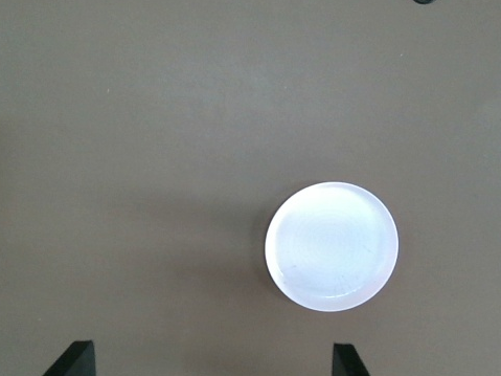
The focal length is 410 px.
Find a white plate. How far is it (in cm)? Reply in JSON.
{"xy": [331, 243], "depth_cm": 57.4}
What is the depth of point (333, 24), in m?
0.54
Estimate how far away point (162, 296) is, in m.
0.59
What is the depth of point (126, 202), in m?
0.58
